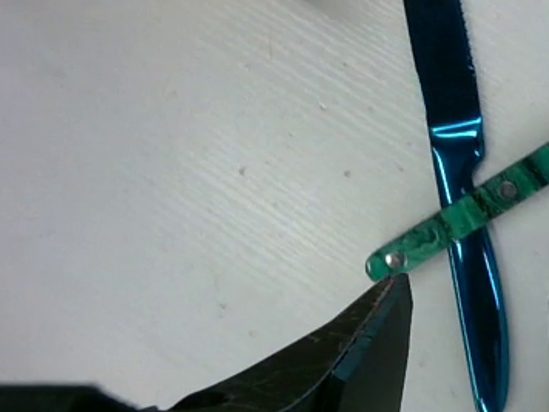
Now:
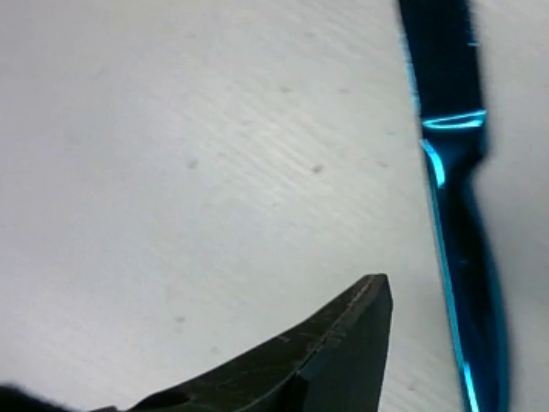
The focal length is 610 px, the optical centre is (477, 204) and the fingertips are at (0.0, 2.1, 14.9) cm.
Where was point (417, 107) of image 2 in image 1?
[427, 119]
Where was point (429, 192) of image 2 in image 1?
[438, 191]
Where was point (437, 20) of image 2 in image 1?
[443, 50]
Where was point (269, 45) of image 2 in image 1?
[310, 73]
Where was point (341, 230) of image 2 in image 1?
[365, 225]
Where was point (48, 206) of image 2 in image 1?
[116, 207]
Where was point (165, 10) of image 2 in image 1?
[228, 45]
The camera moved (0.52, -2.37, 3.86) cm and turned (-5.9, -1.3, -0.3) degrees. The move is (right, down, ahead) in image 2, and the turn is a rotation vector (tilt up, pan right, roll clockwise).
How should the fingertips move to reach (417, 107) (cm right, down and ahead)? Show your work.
Same point in image 1: (427, 119)
Lens distortion: small
Corrected for the turn = (427, 119) rotated by (5.9, 1.3, 0.3) degrees = (441, 54)
Parallax in y = 54 - 107 = -53 px
Pixels from centre = 54 - 204 = -150 px
Depth = (focal length * move down - pixels from centre * move ahead) / parallax = (610 * (-2.37) - (-150) * 3.86) / (-53) = (-1445.7 - (-579)) / (-53) = -866.7 / (-53) = 16.4 cm
Right of the camera = (x - centre x) * depth / focal length = (417 - 477) * 16.4 / 610 = -1.6 cm
Down from the camera = (y - centre y) * depth / focal length = (107 - 204) * 16.4 / 610 = -2.6 cm
Offset = (right, down, depth) - fingertips = (-1.6, -2.6, 16.4) - (0.0, 2.1, 14.9) = (-1.6, -4.7, 1.5) cm
Would closing now pinch that exact spot? no
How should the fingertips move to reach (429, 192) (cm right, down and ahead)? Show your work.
Same point in image 1: (438, 191)
Lens distortion: small
Corrected for the turn = (438, 191) rotated by (5.9, 1.3, 0.3) degrees = (452, 128)
Parallax in y = 128 - 192 = -64 px
Pixels from centre = 128 - 204 = -76 px
Depth = (focal length * move down - pixels from centre * move ahead) / parallax = (610 * (-2.37) - (-76) * 3.86) / (-64) = (-1445.7 - (-293.36)) / (-64) = -1152.34 / (-64) = 18.0 cm
Right of the camera = (x - centre x) * depth / focal length = (429 - 477) * 18.0 / 610 = -1.4 cm
Down from the camera = (y - centre y) * depth / focal length = (192 - 204) * 18.0 / 610 = -0.4 cm
Offset = (right, down, depth) - fingertips = (-1.4, -0.4, 18.0) - (0.0, 2.1, 14.9) = (-1.4, -2.5, 3.1) cm
Would closing now pinch that exact spot? no
